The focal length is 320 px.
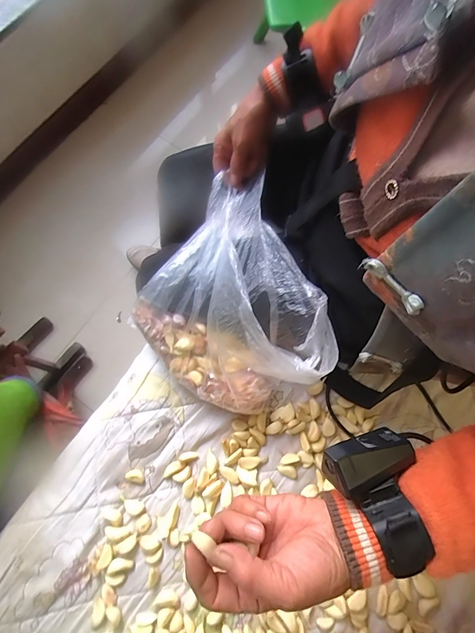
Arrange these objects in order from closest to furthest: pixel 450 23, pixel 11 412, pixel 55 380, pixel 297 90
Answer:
pixel 450 23 → pixel 297 90 → pixel 11 412 → pixel 55 380

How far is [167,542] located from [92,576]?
9.9 cm

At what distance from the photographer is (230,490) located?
0.427 metres

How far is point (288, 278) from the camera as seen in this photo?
36.6cm

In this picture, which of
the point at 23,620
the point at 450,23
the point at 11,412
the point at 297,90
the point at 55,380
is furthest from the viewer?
the point at 55,380

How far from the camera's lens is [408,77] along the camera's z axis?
0.170 m

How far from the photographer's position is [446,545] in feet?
0.753

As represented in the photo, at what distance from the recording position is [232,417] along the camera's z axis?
44.4 cm

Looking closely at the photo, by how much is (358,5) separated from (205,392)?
18.24 inches

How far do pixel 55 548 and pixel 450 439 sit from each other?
1.535 feet

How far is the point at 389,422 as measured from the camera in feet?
1.461

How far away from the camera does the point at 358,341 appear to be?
34.5 centimetres

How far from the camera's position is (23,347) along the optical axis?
2.016 ft

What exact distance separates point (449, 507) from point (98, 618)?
1.394 ft

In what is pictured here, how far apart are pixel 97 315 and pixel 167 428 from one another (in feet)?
1.999

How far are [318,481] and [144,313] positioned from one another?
32.1 cm

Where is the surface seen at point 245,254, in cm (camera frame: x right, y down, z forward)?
(1.0, -8.1, 40.4)

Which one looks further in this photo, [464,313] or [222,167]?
[222,167]

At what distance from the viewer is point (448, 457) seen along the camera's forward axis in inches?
10.24

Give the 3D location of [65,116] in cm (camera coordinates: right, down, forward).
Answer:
(-61.6, -71.9, 110.5)

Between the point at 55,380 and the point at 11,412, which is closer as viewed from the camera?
the point at 11,412

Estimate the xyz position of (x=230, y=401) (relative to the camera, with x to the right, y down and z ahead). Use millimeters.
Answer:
(-9, 106, 409)

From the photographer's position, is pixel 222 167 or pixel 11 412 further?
pixel 11 412
